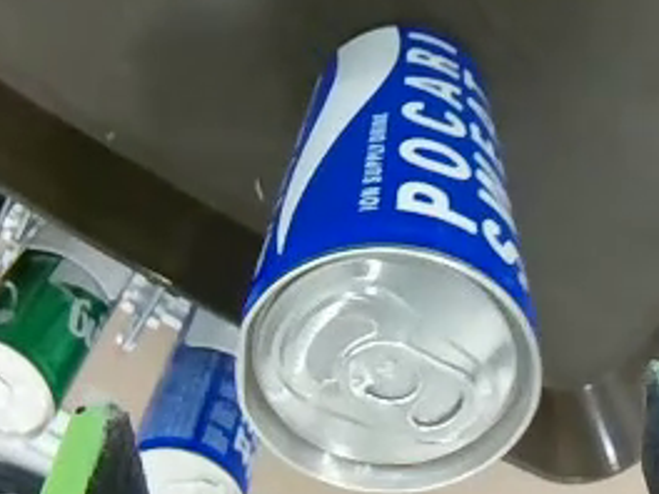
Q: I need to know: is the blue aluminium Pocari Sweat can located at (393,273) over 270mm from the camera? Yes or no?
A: No.
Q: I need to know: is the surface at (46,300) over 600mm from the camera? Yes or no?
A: No.
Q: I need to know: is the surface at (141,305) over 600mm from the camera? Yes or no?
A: No.
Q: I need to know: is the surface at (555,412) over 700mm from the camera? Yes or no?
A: No.
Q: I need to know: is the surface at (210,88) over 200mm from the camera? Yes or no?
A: Yes.
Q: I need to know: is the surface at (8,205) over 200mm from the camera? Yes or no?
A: Yes.
